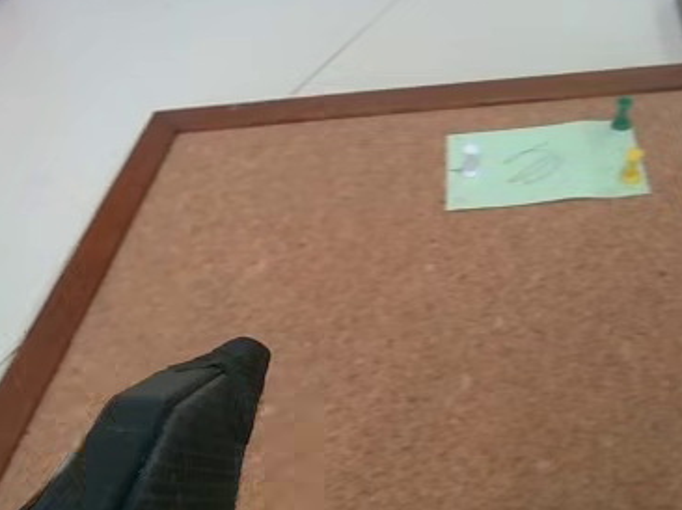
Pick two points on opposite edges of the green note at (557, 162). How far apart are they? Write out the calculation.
True size: about 6.8 cm
Endpoints: (448, 171), (625, 157)
Apparent size = sqrt((625 - 448)^2 + (171 - 157)^2) = 178 px
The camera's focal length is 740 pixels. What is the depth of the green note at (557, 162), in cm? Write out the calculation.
Distance = focal length * true size / apparent size = 740 * 6.8 / 178 = 28.3 cm
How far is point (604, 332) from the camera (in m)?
0.223
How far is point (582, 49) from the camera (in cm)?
36.1
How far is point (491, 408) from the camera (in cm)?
21.0
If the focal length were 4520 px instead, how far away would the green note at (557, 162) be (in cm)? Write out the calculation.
Distance = focal length * true size / apparent size = 4520 * 6.8 / 178 = 172.7 cm
